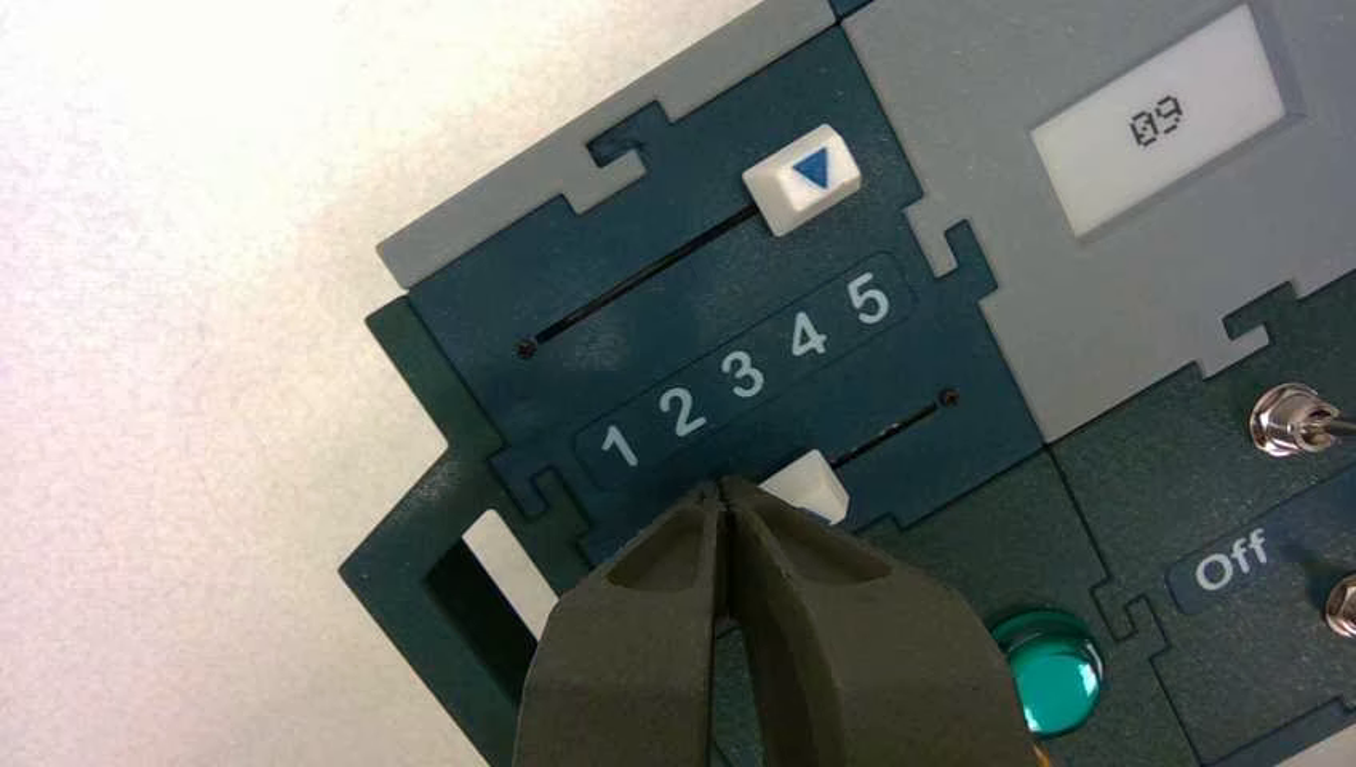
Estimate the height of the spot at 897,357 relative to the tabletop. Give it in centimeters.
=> The spot at 897,357 is 8.9 cm above the tabletop.
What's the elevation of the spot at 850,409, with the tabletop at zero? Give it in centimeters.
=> The spot at 850,409 is 8.9 cm above the tabletop.
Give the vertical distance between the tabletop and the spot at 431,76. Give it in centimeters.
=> Measured up from the tabletop, the spot at 431,76 is at 0.0 cm.
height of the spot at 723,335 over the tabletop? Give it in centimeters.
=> Relative to the tabletop, the height of the spot at 723,335 is 8.9 cm.
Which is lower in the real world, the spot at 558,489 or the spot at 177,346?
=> Of the spot at 558,489 and the spot at 177,346, the spot at 177,346 is lower.
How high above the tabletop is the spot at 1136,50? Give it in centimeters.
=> The spot at 1136,50 is 8.8 cm above the tabletop.
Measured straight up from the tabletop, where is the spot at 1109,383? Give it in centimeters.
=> Measured up from the tabletop, the spot at 1109,383 is at 8.9 cm.
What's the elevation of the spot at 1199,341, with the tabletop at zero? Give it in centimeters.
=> The spot at 1199,341 is 8.9 cm above the tabletop.
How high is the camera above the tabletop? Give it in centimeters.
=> The camera is 23.0 cm above the tabletop.
